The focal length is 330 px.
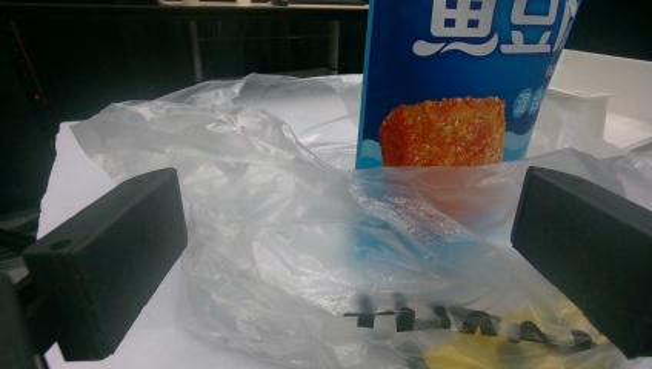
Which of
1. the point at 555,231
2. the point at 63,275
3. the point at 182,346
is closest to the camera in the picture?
the point at 63,275

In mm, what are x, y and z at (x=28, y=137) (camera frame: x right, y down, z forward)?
(-1081, -172, 1203)

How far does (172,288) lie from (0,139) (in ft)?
4.73

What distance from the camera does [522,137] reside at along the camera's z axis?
194 mm

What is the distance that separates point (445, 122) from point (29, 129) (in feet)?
5.04

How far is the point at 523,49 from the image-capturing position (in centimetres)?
16.3

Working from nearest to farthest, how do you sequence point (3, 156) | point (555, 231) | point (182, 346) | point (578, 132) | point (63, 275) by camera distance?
point (63, 275), point (555, 231), point (182, 346), point (578, 132), point (3, 156)

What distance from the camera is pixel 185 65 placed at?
159.8 centimetres

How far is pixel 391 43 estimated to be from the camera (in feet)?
0.48

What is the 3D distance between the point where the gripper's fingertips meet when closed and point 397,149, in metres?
0.07

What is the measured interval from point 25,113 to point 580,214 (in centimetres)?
158.3

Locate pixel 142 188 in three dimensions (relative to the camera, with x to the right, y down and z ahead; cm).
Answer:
(-4.1, 0.1, 7.5)

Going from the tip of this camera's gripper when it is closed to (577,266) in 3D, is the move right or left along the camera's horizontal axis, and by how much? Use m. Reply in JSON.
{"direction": "right", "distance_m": 0.046}

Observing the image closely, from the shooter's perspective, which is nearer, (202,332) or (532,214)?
(532,214)

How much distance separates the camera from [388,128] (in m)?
0.17

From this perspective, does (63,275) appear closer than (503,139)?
Yes

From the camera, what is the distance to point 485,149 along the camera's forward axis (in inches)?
7.19

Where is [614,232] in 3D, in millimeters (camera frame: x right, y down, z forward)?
(57, 10, 65)

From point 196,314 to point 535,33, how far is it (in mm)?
219

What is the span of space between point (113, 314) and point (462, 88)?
0.543 ft

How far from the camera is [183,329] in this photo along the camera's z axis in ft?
0.54

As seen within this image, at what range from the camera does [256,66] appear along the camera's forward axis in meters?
1.75

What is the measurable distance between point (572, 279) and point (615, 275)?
0.01m

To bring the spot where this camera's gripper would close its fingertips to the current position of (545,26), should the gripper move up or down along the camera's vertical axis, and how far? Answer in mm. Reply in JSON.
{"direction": "up", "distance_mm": 79}

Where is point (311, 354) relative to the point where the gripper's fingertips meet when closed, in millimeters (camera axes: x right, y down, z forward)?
(-16, 73, 36)

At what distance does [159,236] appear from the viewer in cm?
7.8

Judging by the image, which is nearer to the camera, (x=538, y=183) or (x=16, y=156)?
(x=538, y=183)
